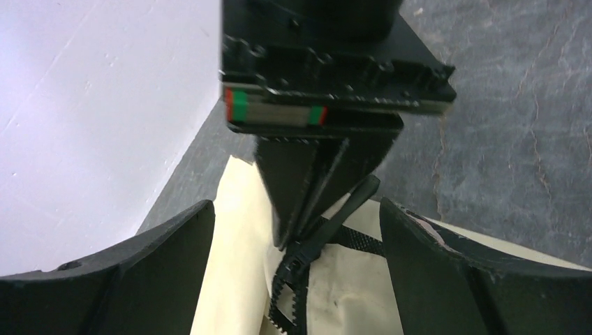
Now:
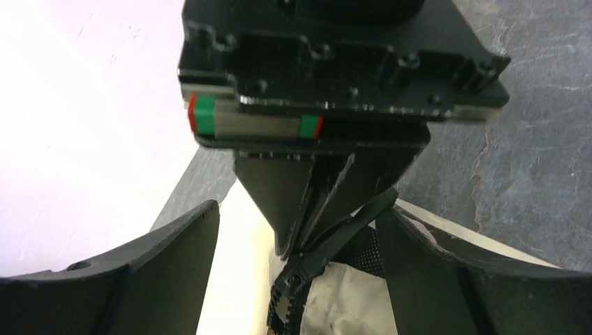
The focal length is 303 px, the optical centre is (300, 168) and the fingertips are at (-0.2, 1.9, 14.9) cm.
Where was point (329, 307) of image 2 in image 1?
[330, 286]
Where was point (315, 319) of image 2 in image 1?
[319, 298]
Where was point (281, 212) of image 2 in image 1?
[285, 196]
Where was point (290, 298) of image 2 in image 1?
[293, 281]
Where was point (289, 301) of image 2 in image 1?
[291, 288]
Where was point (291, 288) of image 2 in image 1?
[292, 273]
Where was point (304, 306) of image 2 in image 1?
[307, 287]
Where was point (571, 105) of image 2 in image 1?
[503, 112]
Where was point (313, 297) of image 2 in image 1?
[314, 278]
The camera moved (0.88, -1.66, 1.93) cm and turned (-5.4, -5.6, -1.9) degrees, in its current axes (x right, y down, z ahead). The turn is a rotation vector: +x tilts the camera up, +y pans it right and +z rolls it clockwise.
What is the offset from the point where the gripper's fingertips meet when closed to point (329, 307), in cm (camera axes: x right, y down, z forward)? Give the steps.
In image 1: (330, 286)
Lens distortion: small
Corrected for the turn = (330, 286) rotated by (5.4, 5.6, 1.9) degrees = (355, 257)
Disparity in y = 257 - 307 = -50 px
Pixels from centre = 257 - 168 = 89 px
Depth = (focal length * move down - pixels from centre * move ahead) / disparity = (303 * (-1.66) - 89 * 1.93) / (-50) = (-502.98 - 171.77) / (-50) = -674.75 / (-50) = 13.5 cm
Right of the camera = (x - centre x) * depth / focal length = (329 - 300) * 13.5 / 303 = 1.3 cm
Down from the camera = (y - centre y) * depth / focal length = (307 - 168) * 13.5 / 303 = 6.2 cm
Offset = (right, down, depth) - fingertips = (1.3, 6.2, 13.5) - (-0.2, 1.9, 14.9) = (1.5, 4.3, -1.4) cm
Between the fingers? maybe
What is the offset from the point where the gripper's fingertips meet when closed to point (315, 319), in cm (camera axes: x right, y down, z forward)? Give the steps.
In image 1: (319, 298)
Lens distortion: small
Corrected for the turn = (319, 298) rotated by (5.4, 5.6, 1.9) degrees = (344, 268)
Disparity in y = 268 - 319 = -51 px
Pixels from centre = 268 - 168 = 100 px
Depth = (focal length * move down - pixels from centre * move ahead) / disparity = (303 * (-1.66) - 100 * 1.93) / (-51) = (-502.98 - 193) / (-51) = -695.98 / (-51) = 13.6 cm
Right of the camera = (x - centre x) * depth / focal length = (315 - 300) * 13.6 / 303 = 0.7 cm
Down from the camera = (y - centre y) * depth / focal length = (319 - 168) * 13.6 / 303 = 6.8 cm
Offset = (right, down, depth) - fingertips = (0.7, 6.8, 13.6) - (-0.2, 1.9, 14.9) = (0.9, 4.9, -1.3) cm
Between the fingers? no
